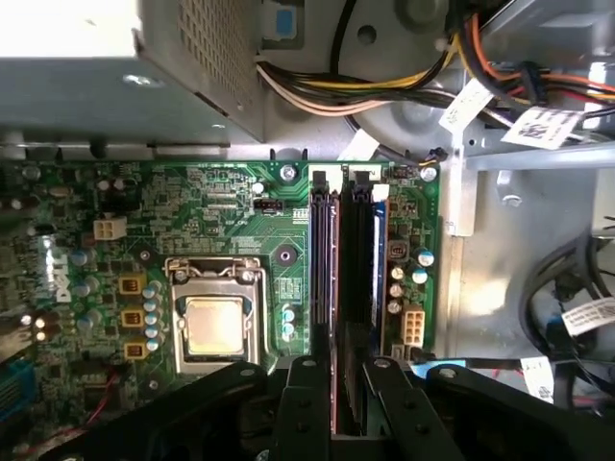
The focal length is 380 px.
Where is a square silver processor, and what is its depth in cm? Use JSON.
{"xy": [214, 317], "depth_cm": 20.3}
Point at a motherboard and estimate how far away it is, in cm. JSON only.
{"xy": [152, 274], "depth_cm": 20.3}
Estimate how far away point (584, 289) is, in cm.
20.4
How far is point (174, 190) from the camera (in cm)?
19.7
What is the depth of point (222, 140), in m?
0.184
